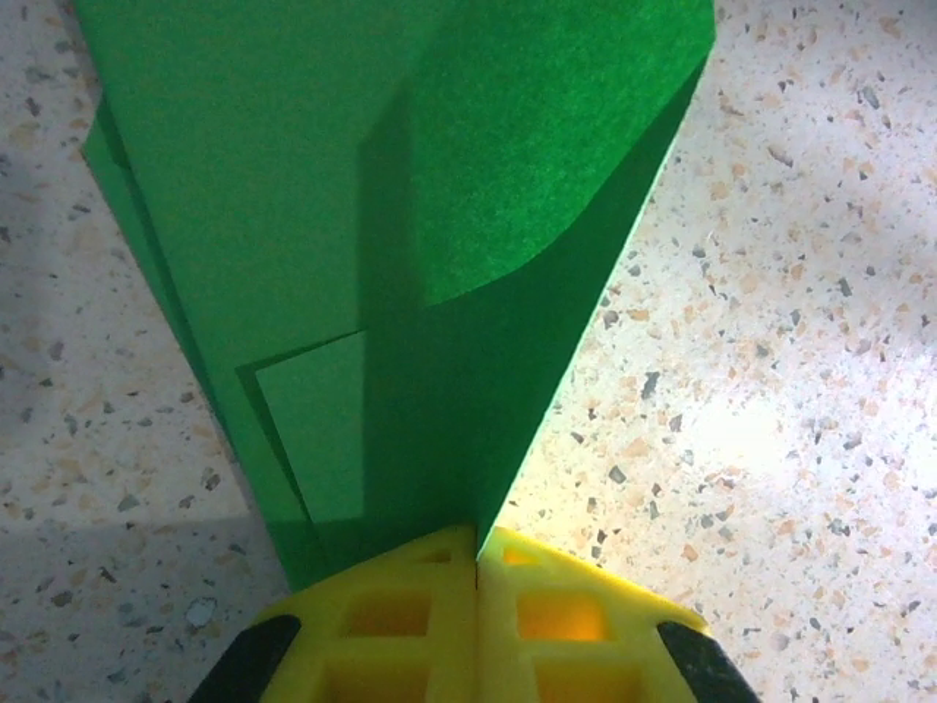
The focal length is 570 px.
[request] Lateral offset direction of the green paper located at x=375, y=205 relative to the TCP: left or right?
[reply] left
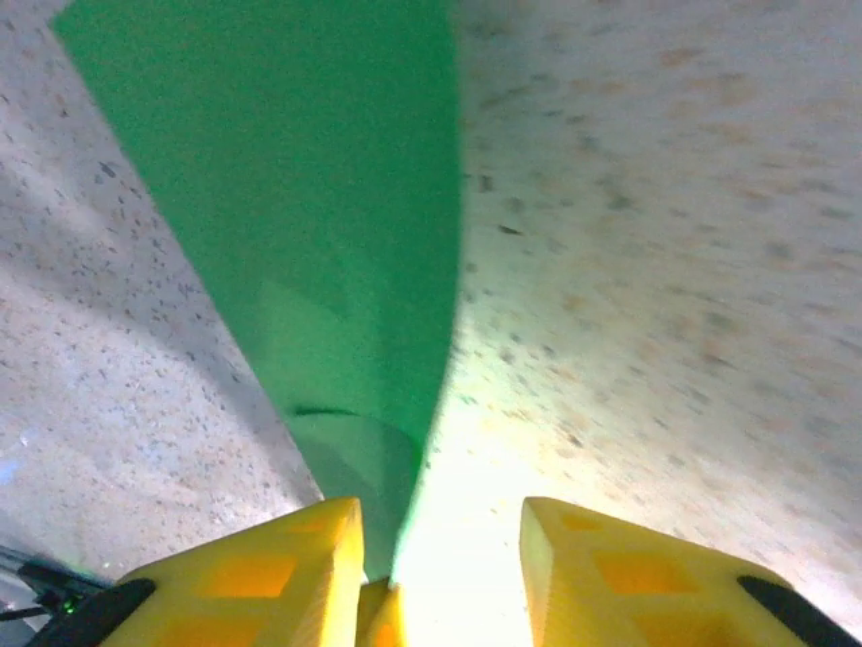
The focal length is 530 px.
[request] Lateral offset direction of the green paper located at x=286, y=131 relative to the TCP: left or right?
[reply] left
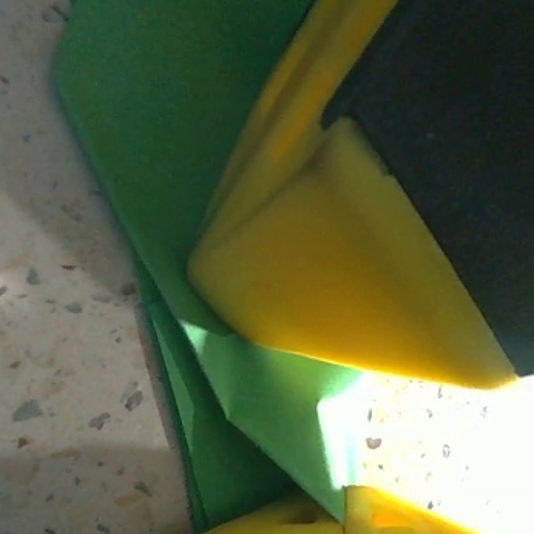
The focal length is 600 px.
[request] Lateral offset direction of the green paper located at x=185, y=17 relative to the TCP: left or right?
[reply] left
